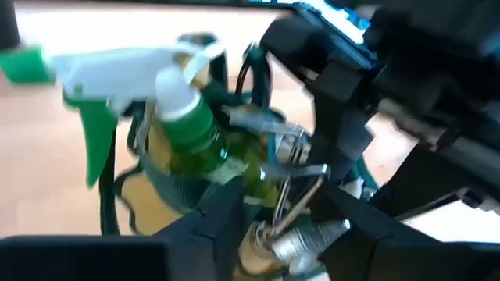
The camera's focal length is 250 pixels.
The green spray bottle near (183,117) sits 5.1 cm from the gripper's fingertips.
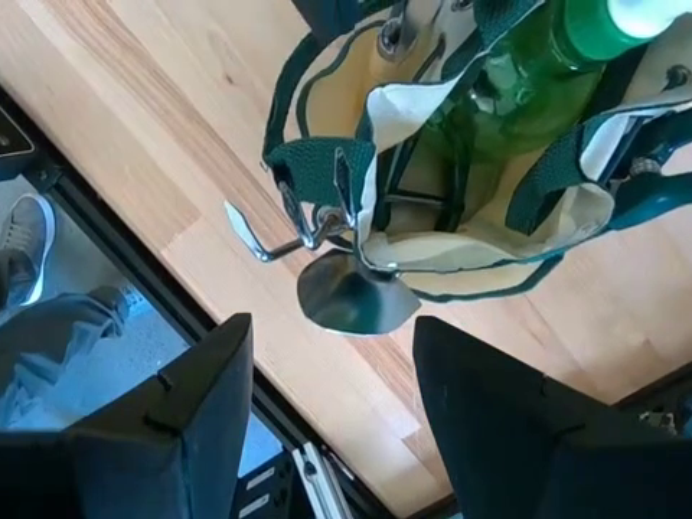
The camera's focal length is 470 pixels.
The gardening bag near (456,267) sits 9.6 cm from the gripper's fingertips.
